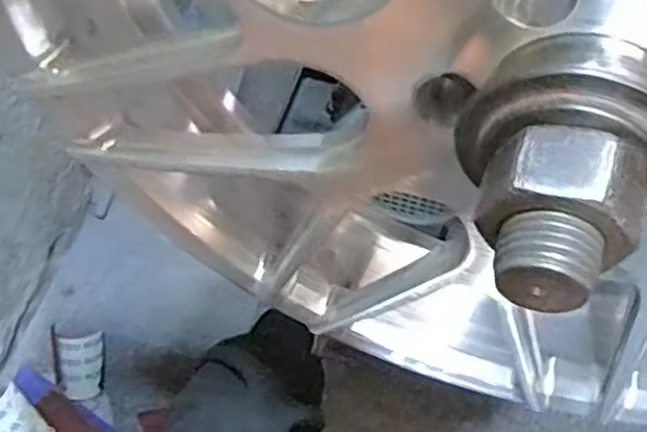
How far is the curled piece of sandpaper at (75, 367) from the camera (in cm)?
93.3
